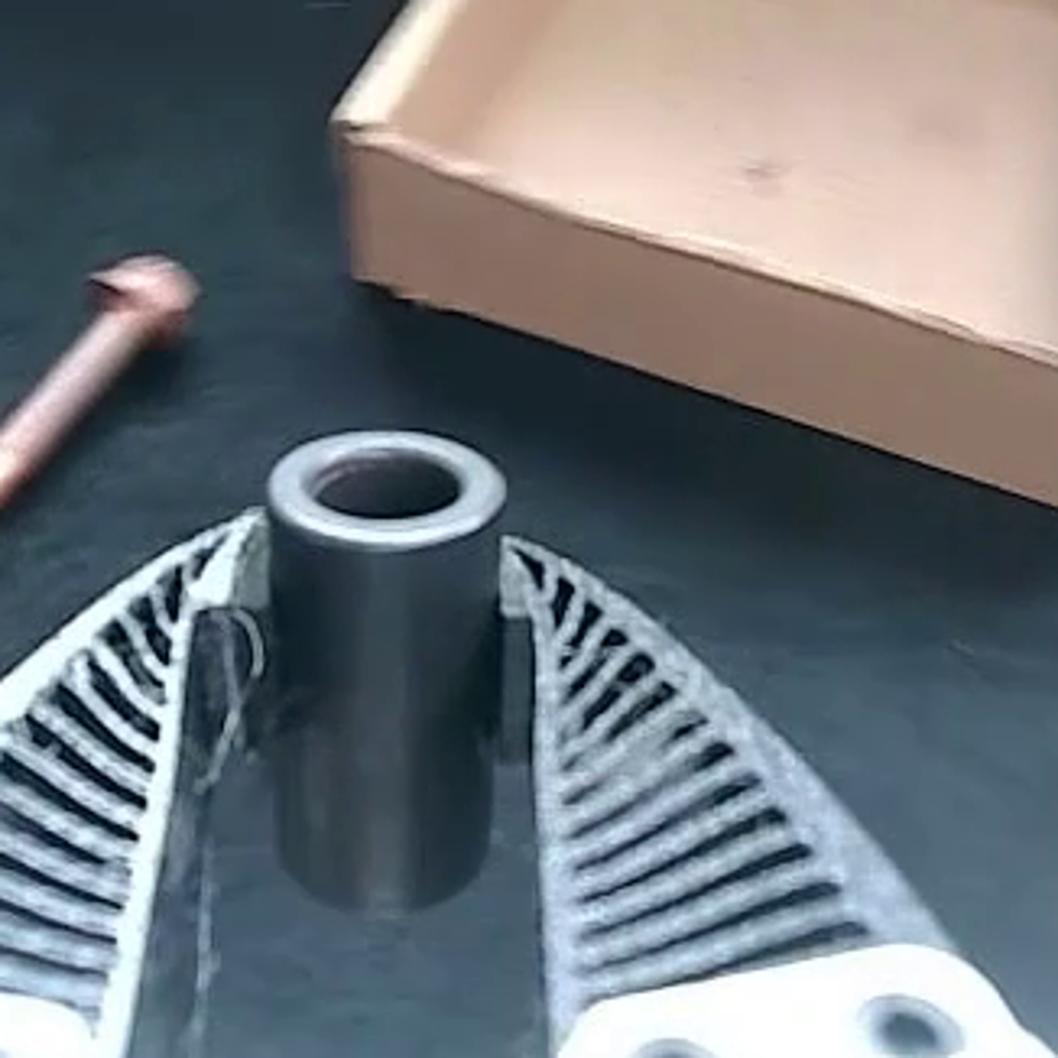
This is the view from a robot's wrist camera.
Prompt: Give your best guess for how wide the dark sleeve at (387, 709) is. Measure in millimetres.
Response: 19

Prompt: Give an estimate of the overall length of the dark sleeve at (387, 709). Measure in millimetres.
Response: 42

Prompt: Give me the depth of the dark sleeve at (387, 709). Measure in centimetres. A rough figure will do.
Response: 12

